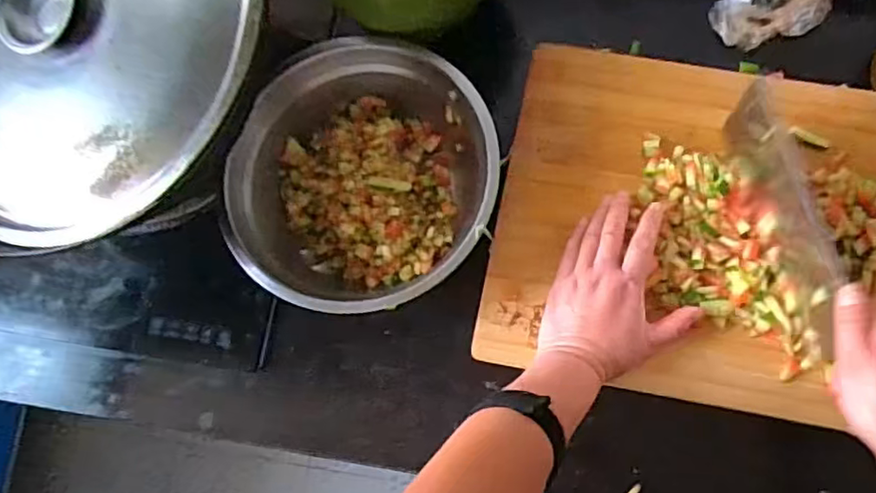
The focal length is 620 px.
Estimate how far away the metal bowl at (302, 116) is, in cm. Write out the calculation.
Edges: (222, 175), (499, 175)
Physical span ≈ 23.7 cm
Apparent span = 499 - 222 = 277 px
Distance from the camera = focal length × physical span / apparent span = 620 × 23.7 / 277 = 53.0 cm
